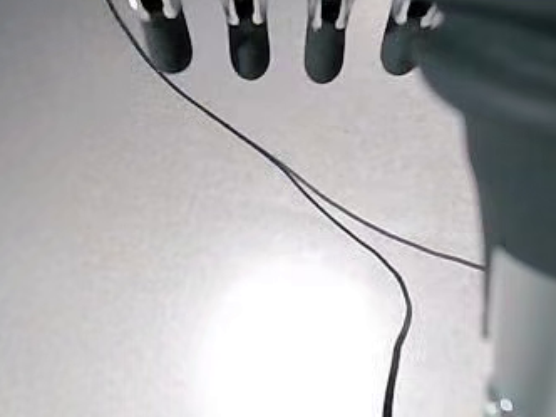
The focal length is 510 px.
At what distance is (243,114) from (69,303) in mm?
364

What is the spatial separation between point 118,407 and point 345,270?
0.351 m

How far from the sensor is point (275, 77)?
0.723 m

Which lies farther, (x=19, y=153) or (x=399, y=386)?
(x=19, y=153)

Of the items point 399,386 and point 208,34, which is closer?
point 399,386

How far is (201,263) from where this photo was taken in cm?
68.1

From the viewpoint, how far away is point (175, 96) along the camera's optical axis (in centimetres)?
76.4

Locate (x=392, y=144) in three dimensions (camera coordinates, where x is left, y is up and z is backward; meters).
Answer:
(-0.142, 0.079, -0.639)

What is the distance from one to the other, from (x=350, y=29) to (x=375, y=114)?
12.7cm

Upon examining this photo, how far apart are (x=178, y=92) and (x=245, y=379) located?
41.8 centimetres

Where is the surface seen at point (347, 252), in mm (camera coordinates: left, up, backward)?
(-85, -52, -621)

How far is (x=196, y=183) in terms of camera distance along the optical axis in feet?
2.346

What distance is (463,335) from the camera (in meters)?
0.555

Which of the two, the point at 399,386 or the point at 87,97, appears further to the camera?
the point at 87,97

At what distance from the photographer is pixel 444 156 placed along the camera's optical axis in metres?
0.613

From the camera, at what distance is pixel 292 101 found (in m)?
0.704

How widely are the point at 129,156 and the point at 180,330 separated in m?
0.270

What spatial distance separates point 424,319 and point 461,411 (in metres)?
0.103

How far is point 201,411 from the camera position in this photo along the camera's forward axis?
2.054 feet

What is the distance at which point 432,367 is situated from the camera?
0.555 meters

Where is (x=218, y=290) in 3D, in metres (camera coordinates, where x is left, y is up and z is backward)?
(0.078, -0.106, -0.663)
